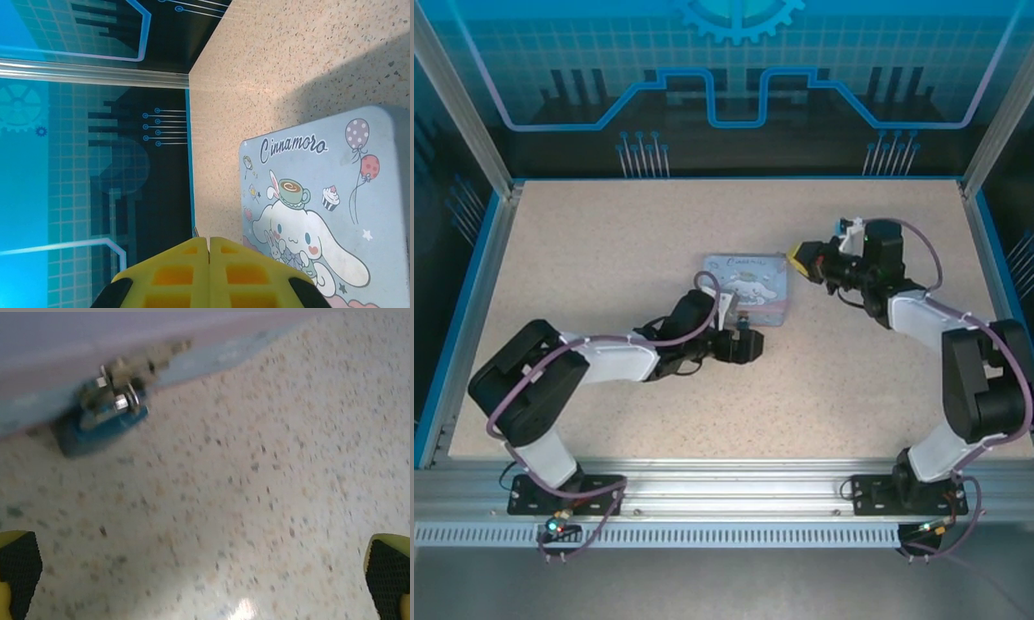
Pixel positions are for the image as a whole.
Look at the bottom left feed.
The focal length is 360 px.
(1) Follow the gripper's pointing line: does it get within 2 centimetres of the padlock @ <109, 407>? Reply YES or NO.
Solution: NO
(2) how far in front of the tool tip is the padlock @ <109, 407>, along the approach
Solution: 1.7 centimetres
